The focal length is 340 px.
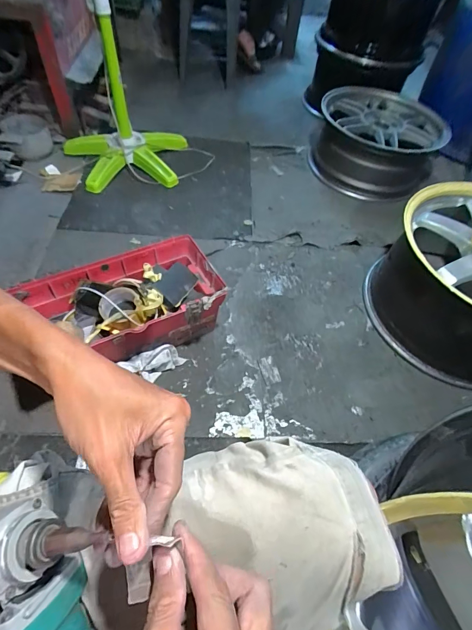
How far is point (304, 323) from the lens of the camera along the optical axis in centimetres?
92.5

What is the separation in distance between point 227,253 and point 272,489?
0.85 metres

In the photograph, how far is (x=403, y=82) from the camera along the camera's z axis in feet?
4.93

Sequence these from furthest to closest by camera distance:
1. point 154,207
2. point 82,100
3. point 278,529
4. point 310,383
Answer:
point 82,100 → point 154,207 → point 310,383 → point 278,529

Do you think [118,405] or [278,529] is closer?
[118,405]

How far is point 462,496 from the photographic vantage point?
10.53 inches

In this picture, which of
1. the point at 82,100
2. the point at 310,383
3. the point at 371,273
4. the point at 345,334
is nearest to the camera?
the point at 310,383

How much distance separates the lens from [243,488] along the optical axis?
0.898 feet

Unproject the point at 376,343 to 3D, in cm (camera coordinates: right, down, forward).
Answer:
(37.3, 7.6, 90.8)

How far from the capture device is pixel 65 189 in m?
1.19

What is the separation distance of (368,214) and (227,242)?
0.52m

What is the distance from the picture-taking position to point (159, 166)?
4.111 feet

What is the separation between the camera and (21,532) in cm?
24.0

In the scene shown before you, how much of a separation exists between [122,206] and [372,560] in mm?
1170

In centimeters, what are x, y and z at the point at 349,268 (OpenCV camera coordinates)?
(35.1, -14.4, 106.1)

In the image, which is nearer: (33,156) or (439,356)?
(439,356)

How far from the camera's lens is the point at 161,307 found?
0.76 metres

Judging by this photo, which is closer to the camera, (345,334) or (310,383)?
(310,383)

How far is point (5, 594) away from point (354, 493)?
253 mm

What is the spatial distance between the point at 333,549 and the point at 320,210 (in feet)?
3.67

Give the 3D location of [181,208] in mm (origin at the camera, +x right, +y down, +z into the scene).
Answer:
(-183, -357, 1146)

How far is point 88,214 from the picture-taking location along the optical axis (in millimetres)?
1122

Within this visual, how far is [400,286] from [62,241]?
3.235 feet
